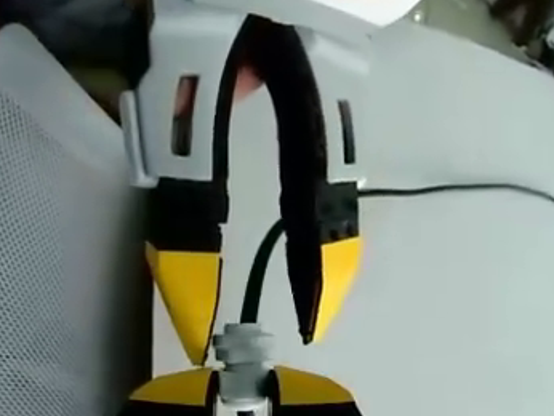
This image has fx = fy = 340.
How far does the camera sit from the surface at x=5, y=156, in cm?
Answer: 15.9
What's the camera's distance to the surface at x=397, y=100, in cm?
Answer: 38.6
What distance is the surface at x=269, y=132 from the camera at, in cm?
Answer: 32.2
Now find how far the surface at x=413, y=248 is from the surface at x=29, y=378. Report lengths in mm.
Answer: 317
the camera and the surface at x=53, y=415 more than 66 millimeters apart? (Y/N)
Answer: Y
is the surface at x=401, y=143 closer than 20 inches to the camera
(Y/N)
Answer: Y
